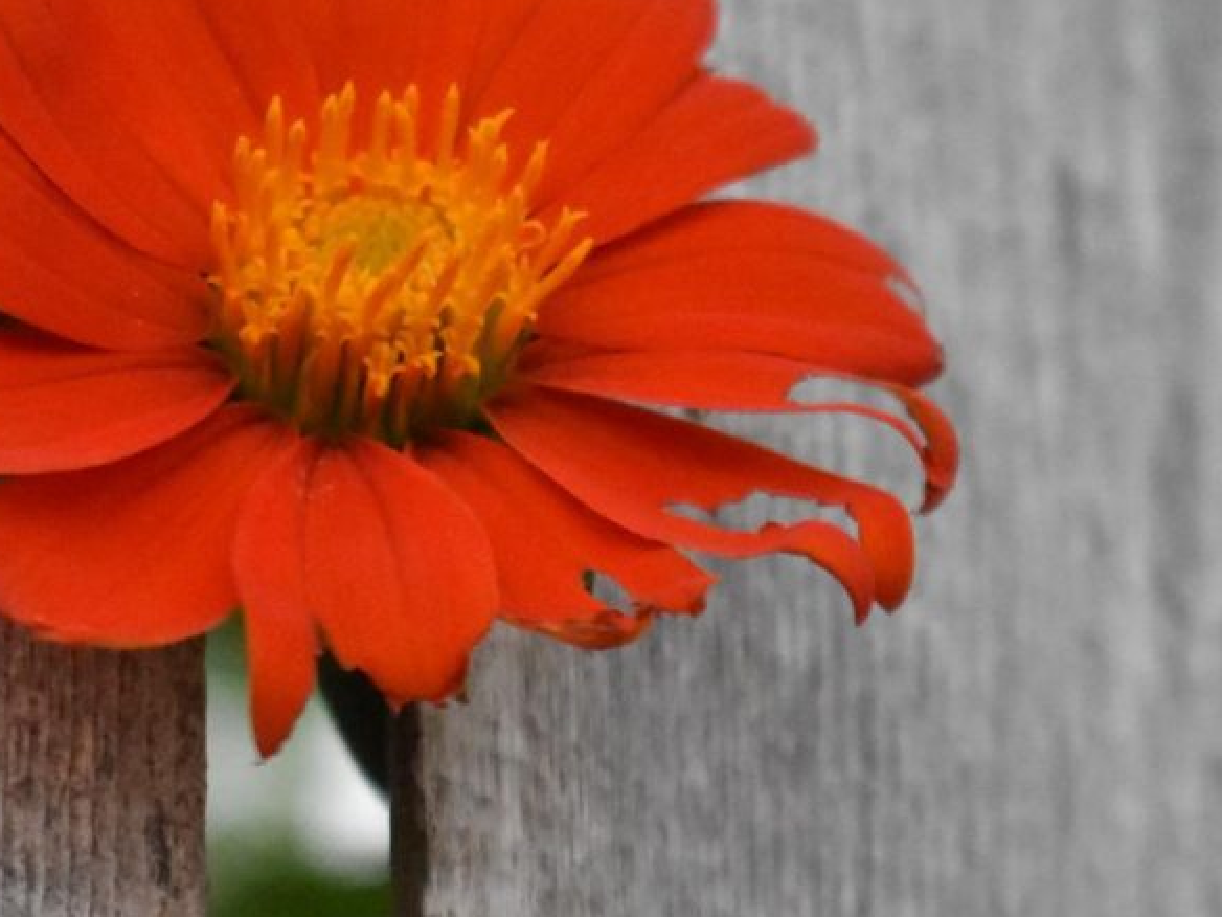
**Not the pixel distance, the real one: how far is the orange flower at x=319, y=252 from the flower disc floret at x=379, y=264? Give it in cm.**
0.4

**Depth-wise, the surface at x=26, y=235 or the surface at x=808, y=691: which comes first?**
surface at x=26, y=235

**how far away is the surface at x=1120, y=254 from the surface at x=672, y=308
Give it in cm.**
7.0

**I'd like to know the distance between the surface at x=26, y=235 and the surface at x=808, y=691. Give it in cm.**
6.4

**From the camera, how far is the orange flower? Give it in cm.**
24.3

**Range to the flower disc floret? Give it in cm.**
24.1

